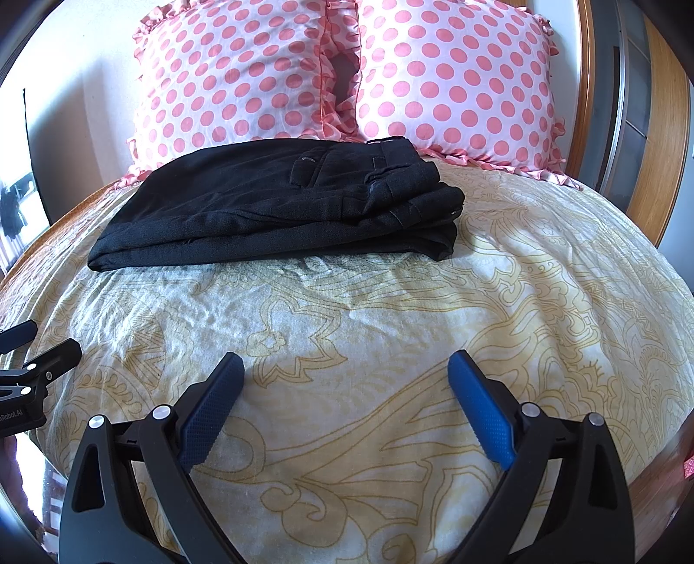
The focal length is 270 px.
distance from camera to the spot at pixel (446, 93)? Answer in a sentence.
The range from the camera to the spot at pixel (446, 93) is 0.312 metres.
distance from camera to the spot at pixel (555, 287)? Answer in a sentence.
The range from the camera to the spot at pixel (555, 287) is 0.154 metres.
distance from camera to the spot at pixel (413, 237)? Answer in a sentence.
The range from the camera to the spot at pixel (413, 237) is 0.170 metres.
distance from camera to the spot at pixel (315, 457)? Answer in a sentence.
The range from the camera to the spot at pixel (315, 457) is 0.088 metres.
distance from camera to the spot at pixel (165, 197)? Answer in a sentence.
The range from the camera to the spot at pixel (165, 197) is 0.227 metres.
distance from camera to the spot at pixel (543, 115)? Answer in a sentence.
The range from the camera to the spot at pixel (543, 115) is 0.301 metres.
